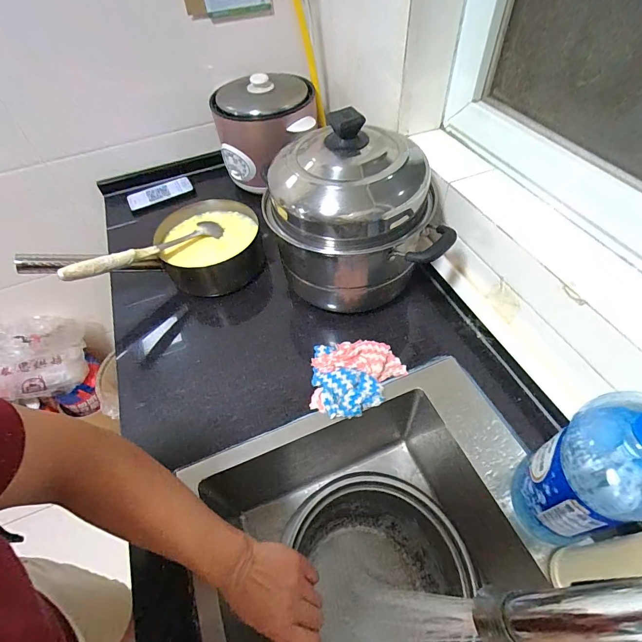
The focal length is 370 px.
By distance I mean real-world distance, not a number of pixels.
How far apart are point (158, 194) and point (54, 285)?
488 millimetres

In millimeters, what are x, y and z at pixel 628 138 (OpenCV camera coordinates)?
(548, -326, 655)

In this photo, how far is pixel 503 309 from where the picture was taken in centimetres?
55.4

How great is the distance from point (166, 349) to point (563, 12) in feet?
2.85

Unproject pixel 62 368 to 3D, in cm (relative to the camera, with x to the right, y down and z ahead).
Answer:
(-76.5, 13.9, 108.5)

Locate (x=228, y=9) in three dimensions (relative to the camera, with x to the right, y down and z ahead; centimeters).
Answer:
(-20.8, -69.9, 82.5)

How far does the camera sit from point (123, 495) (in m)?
0.34

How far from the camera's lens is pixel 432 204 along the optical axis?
1.814ft

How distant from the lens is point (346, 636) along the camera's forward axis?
47.2 cm

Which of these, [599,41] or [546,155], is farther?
[546,155]

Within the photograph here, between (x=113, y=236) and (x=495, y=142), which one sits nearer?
(x=495, y=142)

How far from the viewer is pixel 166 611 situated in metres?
0.41

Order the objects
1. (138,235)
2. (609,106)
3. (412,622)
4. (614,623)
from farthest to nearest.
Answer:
1. (138,235)
2. (609,106)
3. (412,622)
4. (614,623)

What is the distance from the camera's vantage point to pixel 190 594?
0.42 meters

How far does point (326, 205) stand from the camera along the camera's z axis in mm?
501

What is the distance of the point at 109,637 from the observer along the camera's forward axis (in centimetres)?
59.9

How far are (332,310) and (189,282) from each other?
0.893 ft

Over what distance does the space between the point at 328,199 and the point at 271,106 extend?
0.45 metres

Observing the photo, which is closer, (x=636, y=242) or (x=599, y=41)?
(x=599, y=41)

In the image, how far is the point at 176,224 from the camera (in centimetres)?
76.7

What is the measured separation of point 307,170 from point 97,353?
1.07 m

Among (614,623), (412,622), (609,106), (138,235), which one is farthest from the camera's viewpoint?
(138,235)

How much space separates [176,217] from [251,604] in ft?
2.22
